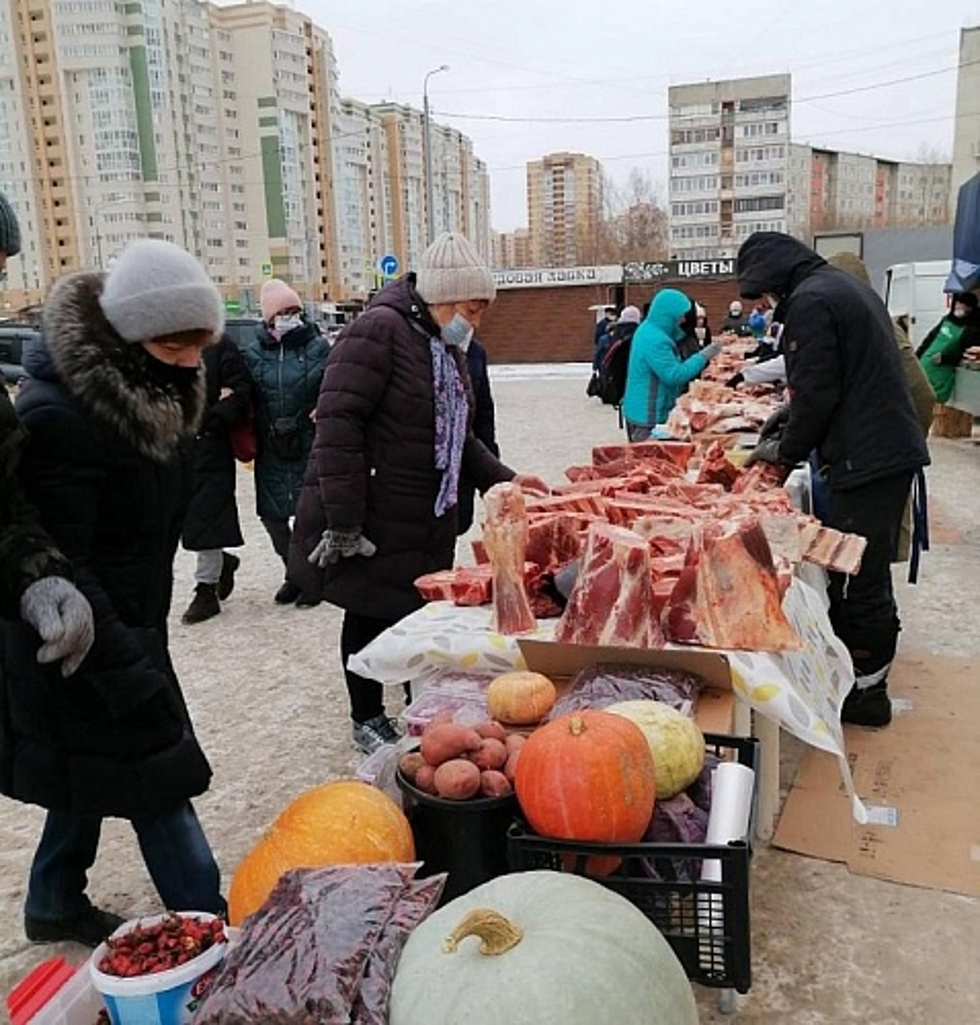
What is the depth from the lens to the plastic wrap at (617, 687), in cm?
245.7
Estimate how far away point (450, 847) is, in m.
1.915
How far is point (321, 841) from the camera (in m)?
1.865
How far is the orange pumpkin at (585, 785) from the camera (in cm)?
182.5
